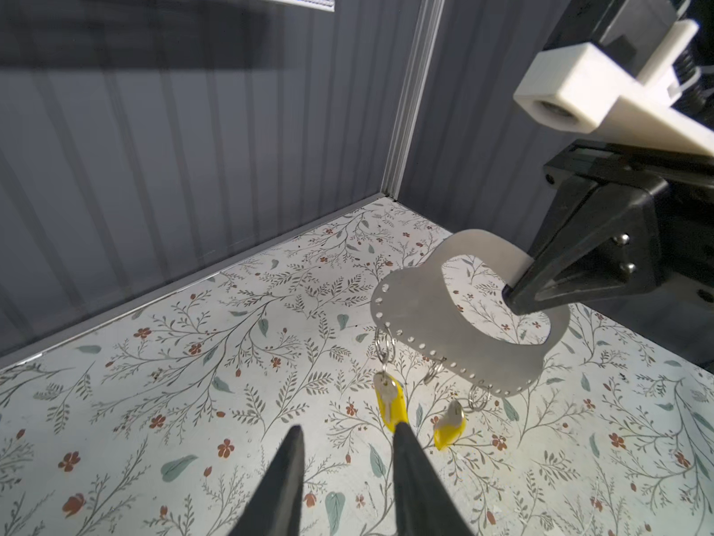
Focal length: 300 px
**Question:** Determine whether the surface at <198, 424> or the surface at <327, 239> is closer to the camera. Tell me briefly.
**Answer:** I'd say the surface at <198, 424>.

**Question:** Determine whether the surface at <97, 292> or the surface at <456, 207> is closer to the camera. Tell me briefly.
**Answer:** I'd say the surface at <97, 292>.

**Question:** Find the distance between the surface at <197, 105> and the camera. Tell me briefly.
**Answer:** The depth is 39.7 cm.

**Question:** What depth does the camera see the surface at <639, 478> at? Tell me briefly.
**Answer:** I'd estimate 36.5 cm.

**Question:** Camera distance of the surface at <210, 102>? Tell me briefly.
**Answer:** About 40.8 cm.

